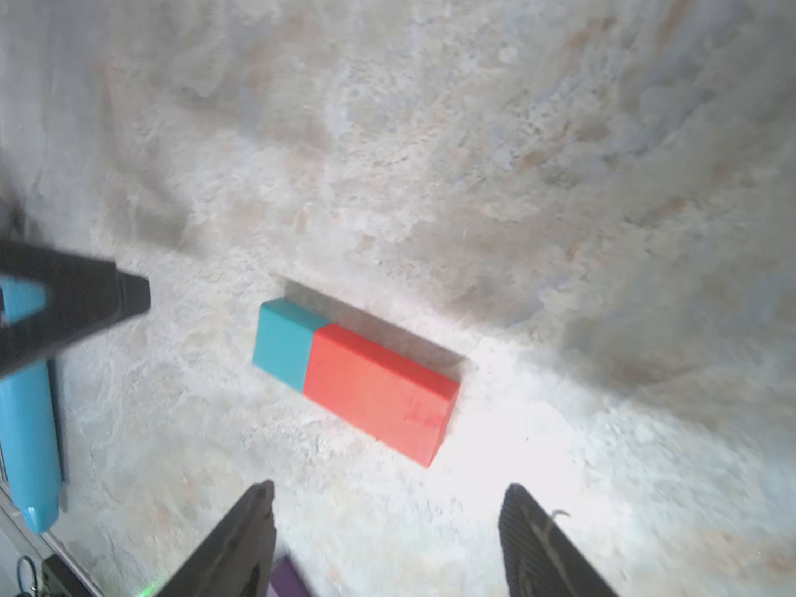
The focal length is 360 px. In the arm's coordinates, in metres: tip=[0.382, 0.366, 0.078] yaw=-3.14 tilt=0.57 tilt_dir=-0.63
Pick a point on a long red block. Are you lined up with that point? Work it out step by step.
Long red block: at (375, 388)
Going straight down, the gripper lands at: (441, 423)
Error right in the image ≈ -0.027 m
Error up in the image ≈ 0.007 m
Image right, in the arm's axes = (cos(yaw), sin(yaw)) = (cos(-3.14), sin(-3.14)) = (-1.000, -0.002)
Image up, in the arm's axes = (-sin(yaw), cos(yaw)) = (0.002, -1.000)
Move = error right × image right + error up × image up = -0.027 × (-1.000, -0.002) + 0.007 × (0.002, -1.000) = (0.027, -0.007) m
Target = tip + move = (0.382, 0.366) + (0.027, -0.007) = (0.409, 0.359) m
Distance to move = √(0.027² + (-0.007)²) = 0.028 m
Lined up (within 0.02 m)? 0.028 ≥ 0.02, so no
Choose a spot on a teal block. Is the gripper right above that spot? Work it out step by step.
Teal block: at (289, 325)
Going straight down, the gripper lands at: (441, 423)
Error right in the image ≈ -0.070 m
Error up in the image ≈ 0.026 m
Image right, in the arm's axes = (cos(yaw), sin(yaw)) = (cos(-3.14), sin(-3.14)) = (-1.000, -0.002)
Image up, in the arm's axes = (-sin(yaw), cos(yaw)) = (0.002, -1.000)
Move = error right × image right + error up × image up = -0.070 × (-1.000, -0.002) + 0.026 × (0.002, -1.000) = (0.070, -0.026) m
Target = tip + move = (0.382, 0.366) + (0.070, -0.026) = (0.452, 0.340) m
Distance to move = √(0.070² + (-0.026)²) = 0.075 m
Lined up (within 0.02 m)? 0.075 ≥ 0.02, so no
